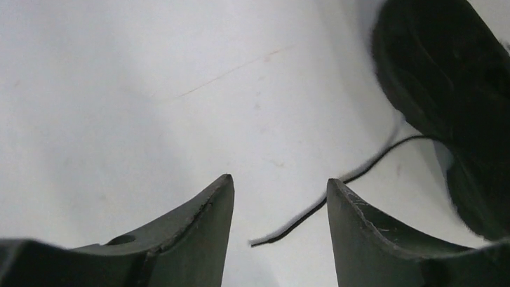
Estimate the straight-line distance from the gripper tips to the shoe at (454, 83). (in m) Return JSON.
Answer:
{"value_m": 0.184}
